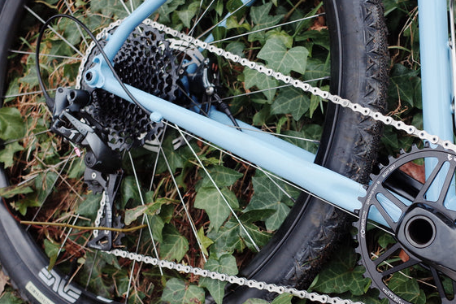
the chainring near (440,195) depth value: 24.5 inches
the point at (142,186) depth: 35.5 inches
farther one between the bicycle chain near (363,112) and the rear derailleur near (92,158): the rear derailleur
